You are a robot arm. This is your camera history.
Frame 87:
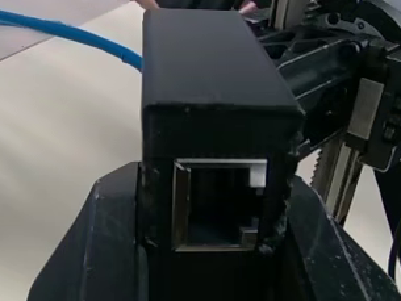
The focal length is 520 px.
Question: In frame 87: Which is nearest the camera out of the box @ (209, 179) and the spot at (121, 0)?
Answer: The box @ (209, 179) is closer to the camera.

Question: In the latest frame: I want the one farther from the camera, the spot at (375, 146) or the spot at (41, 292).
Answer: The spot at (375, 146) is more distant.

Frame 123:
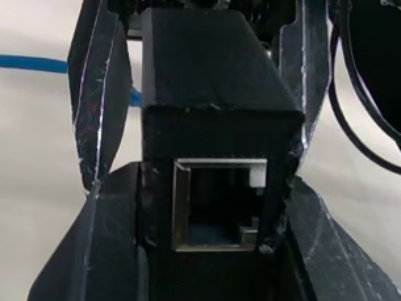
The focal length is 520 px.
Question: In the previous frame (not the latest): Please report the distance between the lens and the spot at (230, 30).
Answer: Estimated at 0.093 meters.

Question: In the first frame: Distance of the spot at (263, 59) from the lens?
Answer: About 0.082 meters from the camera.

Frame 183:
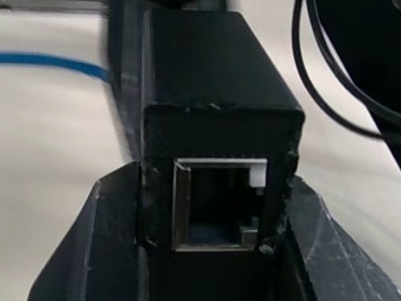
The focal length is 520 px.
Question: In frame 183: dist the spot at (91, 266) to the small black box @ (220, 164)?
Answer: That's roughly 0.022 meters.

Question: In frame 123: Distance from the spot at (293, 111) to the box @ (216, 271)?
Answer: Looks like 0.025 meters.

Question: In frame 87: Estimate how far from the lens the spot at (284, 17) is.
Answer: Estimated at 0.180 meters.

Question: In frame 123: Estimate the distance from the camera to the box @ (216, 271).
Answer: That's 0.073 meters.

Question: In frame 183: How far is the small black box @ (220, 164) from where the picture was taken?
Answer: About 0.071 meters from the camera.

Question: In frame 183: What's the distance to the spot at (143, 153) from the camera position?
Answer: It's about 0.069 meters away.

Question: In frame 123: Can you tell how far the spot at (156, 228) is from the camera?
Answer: Depth: 0.070 meters.

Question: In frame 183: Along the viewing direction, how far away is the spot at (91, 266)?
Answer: I'd say 0.068 meters.

